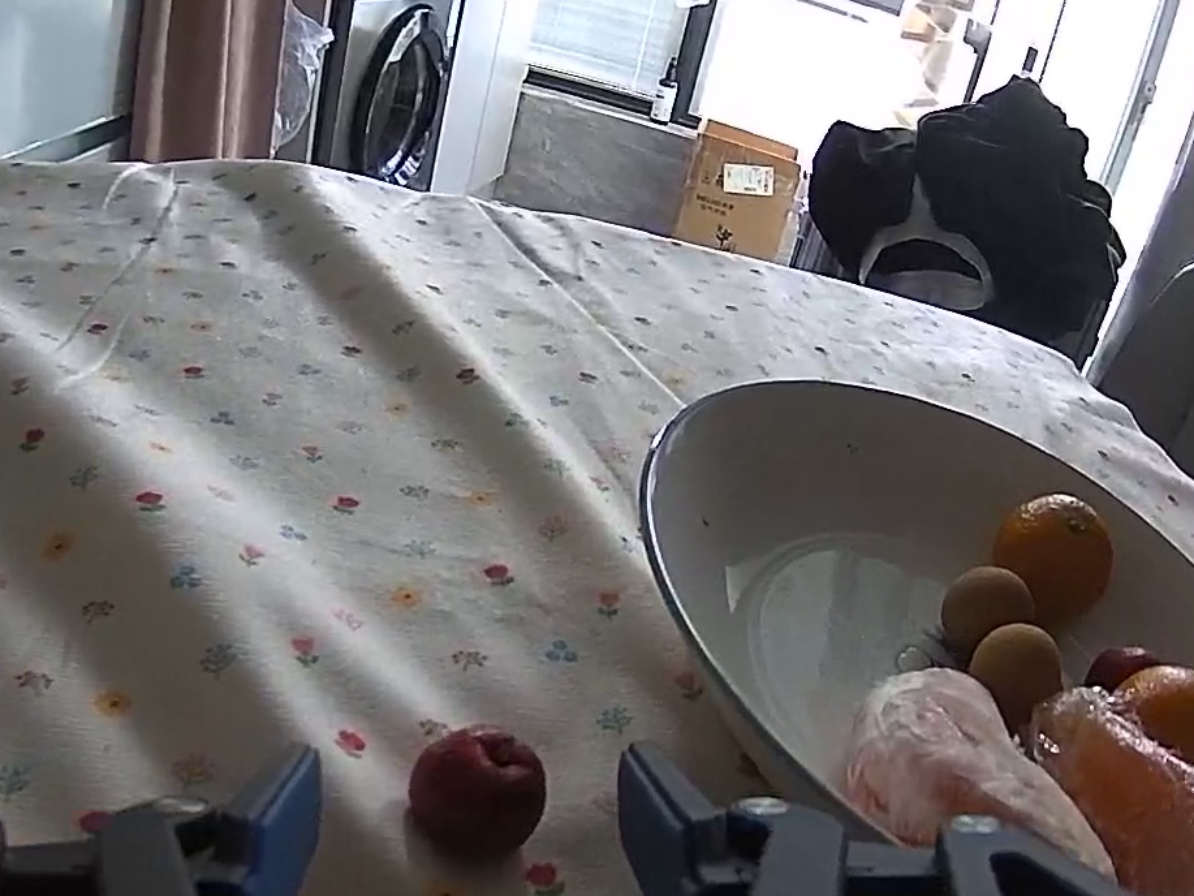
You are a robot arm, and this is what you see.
Depth to the white ceramic bowl, please. Measure in inches. Answer: 10
Please work out how wide the small dark-red round fruit is. Measure in inches. Answer: 1
